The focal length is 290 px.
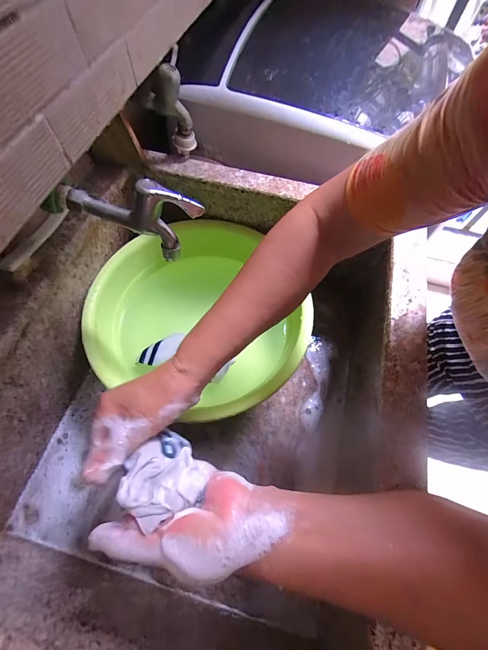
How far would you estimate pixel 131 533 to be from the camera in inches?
8.64

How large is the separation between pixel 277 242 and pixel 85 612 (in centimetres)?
42.9

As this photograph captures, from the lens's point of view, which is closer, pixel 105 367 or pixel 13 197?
pixel 13 197

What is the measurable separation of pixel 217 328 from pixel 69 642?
1.015ft

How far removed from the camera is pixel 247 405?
38.2cm

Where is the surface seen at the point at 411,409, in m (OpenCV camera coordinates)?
(0.173, 0.087, 0.295)

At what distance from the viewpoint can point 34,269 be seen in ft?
1.138

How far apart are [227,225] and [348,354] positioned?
32.7cm

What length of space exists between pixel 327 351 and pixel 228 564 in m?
0.404

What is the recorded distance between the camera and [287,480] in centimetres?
45.2

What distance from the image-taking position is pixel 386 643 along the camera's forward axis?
0.218m

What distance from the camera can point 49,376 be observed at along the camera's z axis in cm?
42.1

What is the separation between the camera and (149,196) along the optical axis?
0.941ft

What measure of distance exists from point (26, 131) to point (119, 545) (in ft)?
1.086

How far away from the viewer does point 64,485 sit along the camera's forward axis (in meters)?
0.447

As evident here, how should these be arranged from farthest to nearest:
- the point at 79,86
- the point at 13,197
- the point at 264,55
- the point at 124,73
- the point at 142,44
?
the point at 264,55 → the point at 142,44 → the point at 124,73 → the point at 79,86 → the point at 13,197

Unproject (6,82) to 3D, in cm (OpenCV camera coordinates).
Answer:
(-17.0, -17.4, 20.5)

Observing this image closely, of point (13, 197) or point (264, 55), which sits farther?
point (264, 55)

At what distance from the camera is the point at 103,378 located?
0.414 m

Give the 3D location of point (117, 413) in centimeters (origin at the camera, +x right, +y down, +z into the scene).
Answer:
(-11.4, 8.0, 25.8)

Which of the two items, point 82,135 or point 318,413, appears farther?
point 318,413

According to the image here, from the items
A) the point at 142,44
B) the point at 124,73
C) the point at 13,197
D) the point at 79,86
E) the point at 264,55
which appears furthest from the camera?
the point at 264,55

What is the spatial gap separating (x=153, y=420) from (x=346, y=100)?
0.525 m
